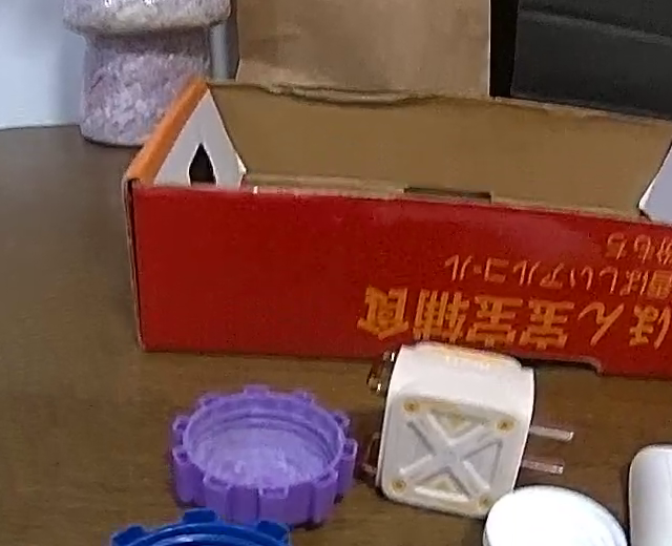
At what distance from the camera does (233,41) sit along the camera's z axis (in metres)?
0.683

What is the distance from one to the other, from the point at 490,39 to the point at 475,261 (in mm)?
387

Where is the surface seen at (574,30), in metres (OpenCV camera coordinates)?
(0.187, -0.189, 0.567)

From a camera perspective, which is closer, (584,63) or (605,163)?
(605,163)

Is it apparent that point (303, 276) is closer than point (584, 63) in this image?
Yes

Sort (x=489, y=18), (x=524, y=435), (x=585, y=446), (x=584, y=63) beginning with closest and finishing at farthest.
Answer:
(x=524, y=435) → (x=585, y=446) → (x=584, y=63) → (x=489, y=18)

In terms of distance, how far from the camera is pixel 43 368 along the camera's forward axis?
0.291 metres

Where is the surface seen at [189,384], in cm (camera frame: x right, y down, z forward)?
(-5.5, 4.2, 28.7)

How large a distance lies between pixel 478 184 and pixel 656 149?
0.431 ft

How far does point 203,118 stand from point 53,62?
1.055 ft

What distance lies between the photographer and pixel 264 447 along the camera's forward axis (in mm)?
227

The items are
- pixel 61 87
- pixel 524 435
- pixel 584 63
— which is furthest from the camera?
pixel 61 87

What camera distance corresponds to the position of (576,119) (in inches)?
19.69

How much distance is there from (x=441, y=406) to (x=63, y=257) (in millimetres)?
247

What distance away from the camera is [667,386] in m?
0.314

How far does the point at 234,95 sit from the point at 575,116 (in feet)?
0.730

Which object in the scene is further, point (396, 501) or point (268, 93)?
point (268, 93)

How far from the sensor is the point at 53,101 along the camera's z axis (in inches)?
27.27

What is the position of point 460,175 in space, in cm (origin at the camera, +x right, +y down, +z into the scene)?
(8.3, -6.5, 51.6)

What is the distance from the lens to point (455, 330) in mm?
305

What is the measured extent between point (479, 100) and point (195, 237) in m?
0.275

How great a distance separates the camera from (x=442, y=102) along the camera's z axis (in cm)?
49.6

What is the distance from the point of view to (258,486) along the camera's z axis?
0.669 ft
